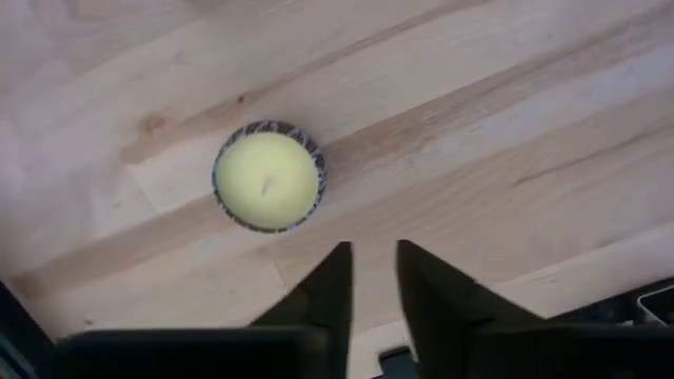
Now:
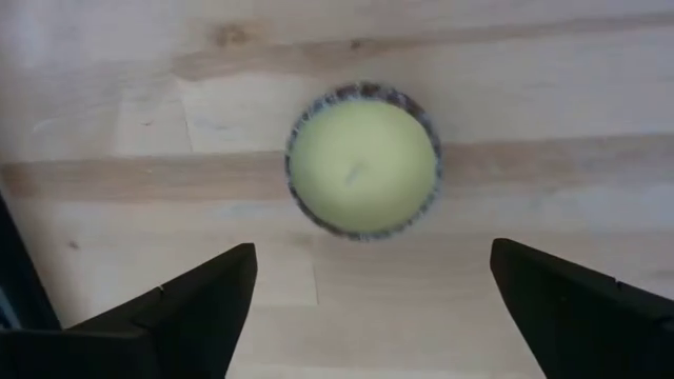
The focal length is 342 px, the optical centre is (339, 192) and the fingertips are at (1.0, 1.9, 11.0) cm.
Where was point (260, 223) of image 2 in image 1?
[226, 250]
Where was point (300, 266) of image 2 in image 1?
[267, 272]
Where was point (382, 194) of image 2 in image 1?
[291, 193]
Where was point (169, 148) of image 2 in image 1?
[138, 218]
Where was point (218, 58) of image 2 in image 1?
[150, 141]
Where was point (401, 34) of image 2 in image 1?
[268, 80]
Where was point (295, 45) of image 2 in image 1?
[200, 113]
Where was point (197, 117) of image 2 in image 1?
[150, 187]
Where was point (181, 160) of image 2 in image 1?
[150, 223]
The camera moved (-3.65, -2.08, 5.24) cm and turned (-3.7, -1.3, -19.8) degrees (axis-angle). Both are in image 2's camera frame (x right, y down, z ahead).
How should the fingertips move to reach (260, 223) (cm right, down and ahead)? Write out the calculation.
In image 1: (226, 250)
Lens distortion: small
Without the rotation = (226, 250) rotated by (3.7, 1.3, 19.8) degrees = (226, 188)
Disparity in y = 188 - 223 = -35 px
Pixels from centre = 188 - 192 = -4 px
Depth = (focal length * move down - pixels from centre * move ahead) / disparity = (342 * (-2.08) - (-4) * 5.24) / (-35) = (-711.36 - (-20.96)) / (-35) = -690.4 / (-35) = 19.7 cm
Right of the camera = (x - centre x) * depth / focal length = (260 - 339) * 19.7 / 342 = -4.6 cm
Down from the camera = (y - centre y) * depth / focal length = (223 - 192) * 19.7 / 342 = 1.8 cm
From the fingertips = (right, down, depth) - fingertips = (-4.6, 1.8, 19.7) - (1.0, 1.9, 11.0) = (-5.6, -0.1, 8.7) cm
Is that point where the fingertips would close? no
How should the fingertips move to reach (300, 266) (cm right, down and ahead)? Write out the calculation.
In image 1: (267, 272)
Lens distortion: small
Without the rotation = (267, 272) rotated by (3.7, 1.3, 19.8) degrees = (257, 222)
Disparity in y = 222 - 266 = -44 px
Pixels from centre = 222 - 192 = 30 px
Depth = (focal length * move down - pixels from centre * move ahead) / disparity = (342 * (-2.08) - 30 * 5.24) / (-44) = (-711.36 - 157.2) / (-44) = -868.56 / (-44) = 19.7 cm
Right of the camera = (x - centre x) * depth / focal length = (300 - 339) * 19.7 / 342 = -2.2 cm
Down from the camera = (y - centre y) * depth / focal length = (266 - 192) * 19.7 / 342 = 4.3 cm
From the fingertips = (right, down, depth) - fingertips = (-2.2, 4.3, 19.7) - (1.0, 1.9, 11.0) = (-3.2, 2.4, 8.7) cm
Is that point where the fingertips would close? no
